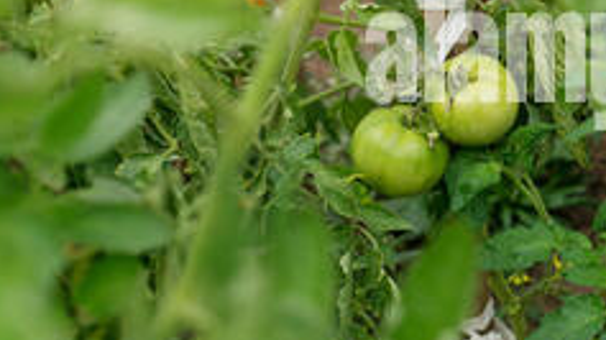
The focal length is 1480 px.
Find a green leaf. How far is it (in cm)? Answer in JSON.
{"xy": [425, 331], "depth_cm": 63.4}
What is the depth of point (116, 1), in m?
0.662
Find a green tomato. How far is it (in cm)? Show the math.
Position in the image: (397, 154)
Edges: (359, 126), (435, 182)
Apparent size = √((435 − 359)² + (182 − 126)²) = 94 px
True size ≈ 7.2 cm
Depth = focal length × true size ÷ apparent size = 1480 × 7.2 ÷ 94 = 113.4 cm
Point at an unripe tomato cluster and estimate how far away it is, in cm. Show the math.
Position in the image: (453, 121)
Edges: (361, 175), (512, 80)
Apparent size = √((512 − 361)² + (175 − 80)²) = 178 px
True size ≈ 13.4 cm
Depth = focal length × true size ÷ apparent size = 1480 × 13.4 ÷ 178 = 111.4 cm
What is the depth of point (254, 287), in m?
0.635
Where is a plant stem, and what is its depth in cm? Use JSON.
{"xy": [256, 98], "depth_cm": 69.9}
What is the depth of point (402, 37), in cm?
114.4
